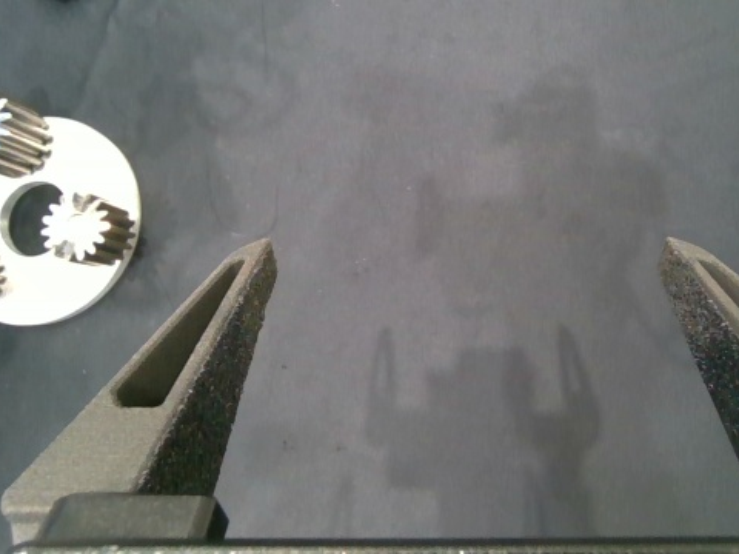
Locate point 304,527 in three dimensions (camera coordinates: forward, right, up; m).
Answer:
(0.294, -0.037, -0.145)

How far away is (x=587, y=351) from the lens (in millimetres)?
274

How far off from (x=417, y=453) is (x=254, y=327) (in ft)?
0.649

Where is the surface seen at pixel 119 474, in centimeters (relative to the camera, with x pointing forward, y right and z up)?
(7.1, -3.3, -2.7)

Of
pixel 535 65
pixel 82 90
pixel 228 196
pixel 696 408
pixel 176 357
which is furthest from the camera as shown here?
pixel 82 90

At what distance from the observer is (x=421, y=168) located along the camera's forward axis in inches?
12.13

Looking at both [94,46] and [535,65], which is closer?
[535,65]

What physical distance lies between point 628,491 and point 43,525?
0.281 m

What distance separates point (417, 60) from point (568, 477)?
26.8 centimetres

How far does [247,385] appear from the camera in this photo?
313 millimetres

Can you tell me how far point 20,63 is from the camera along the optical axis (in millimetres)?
376

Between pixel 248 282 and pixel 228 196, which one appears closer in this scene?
pixel 248 282

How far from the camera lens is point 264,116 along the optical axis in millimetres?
334

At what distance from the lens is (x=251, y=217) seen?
32.6 cm

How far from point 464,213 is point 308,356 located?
0.128m

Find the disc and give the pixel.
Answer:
[36,231]

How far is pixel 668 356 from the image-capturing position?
265 mm

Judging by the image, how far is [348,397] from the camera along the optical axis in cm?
29.9
